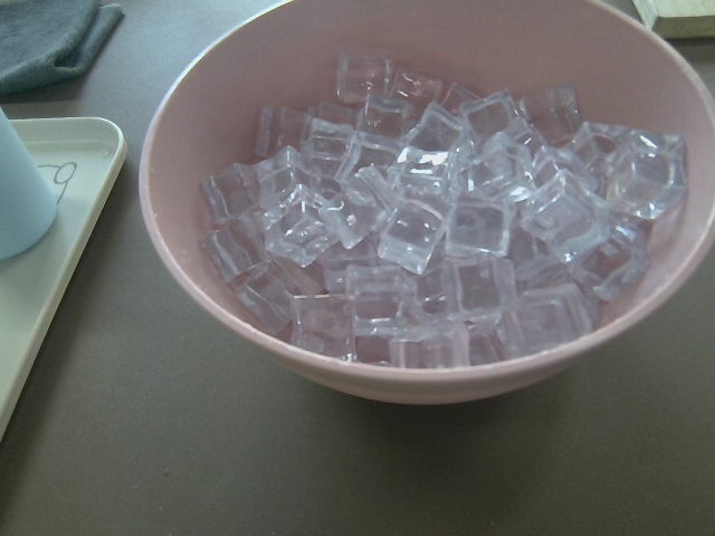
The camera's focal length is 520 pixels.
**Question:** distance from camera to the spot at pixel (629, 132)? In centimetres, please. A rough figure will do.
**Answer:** 20 centimetres.

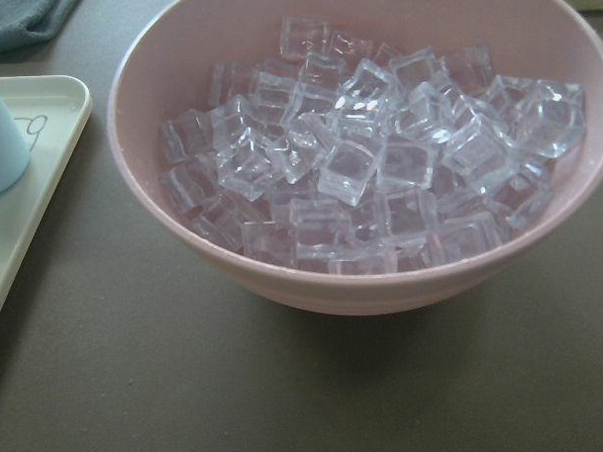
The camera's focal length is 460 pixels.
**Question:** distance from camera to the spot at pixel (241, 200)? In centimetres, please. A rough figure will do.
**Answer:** 20 centimetres.

